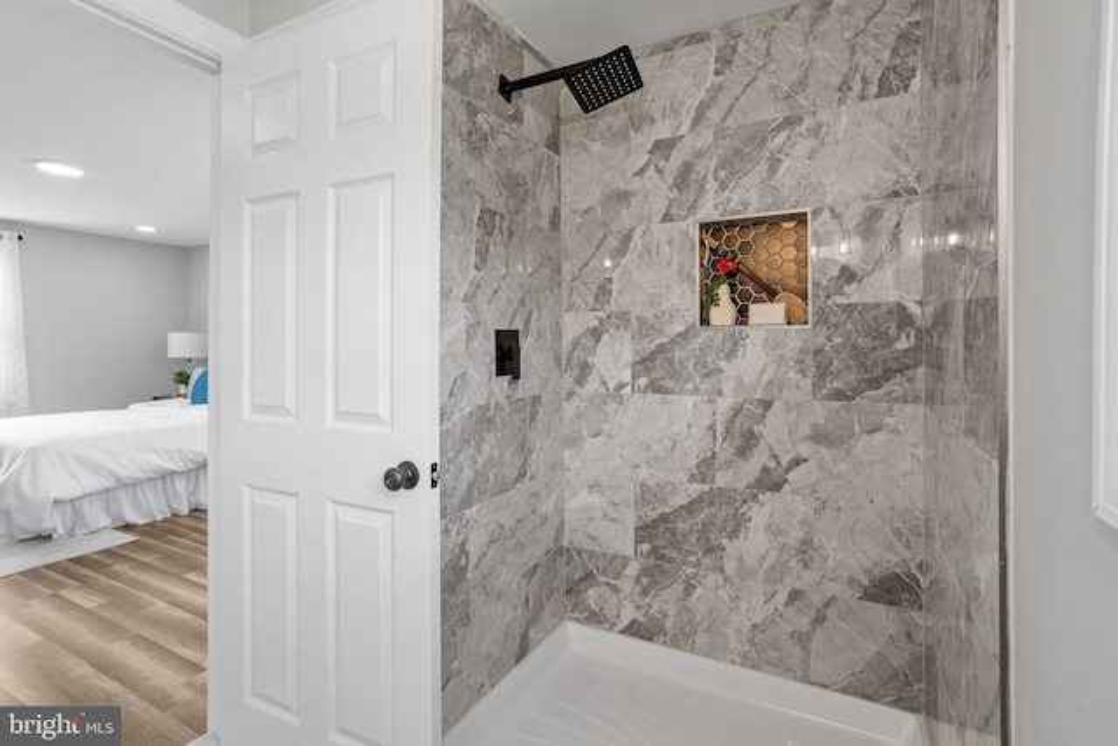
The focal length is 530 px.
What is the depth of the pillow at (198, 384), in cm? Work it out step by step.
Edge pixels: (202, 367), (201, 404)
True span ≈ 39.3 cm
Span in the image = √((202 - 201)² + (404 - 367)²) = 37 px
Distance from the camera = focal length × true span / span in the image = 530 × 39.3 / 37 = 562.9 cm
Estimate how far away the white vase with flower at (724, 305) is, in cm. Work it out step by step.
Edge pixels: (724, 284), (724, 326)
True span ≈ 16.0 cm
Span in the image = 326 - 284 = 42 px
Distance from the camera = focal length × true span / span in the image = 530 × 16.0 / 42 = 201.9 cm
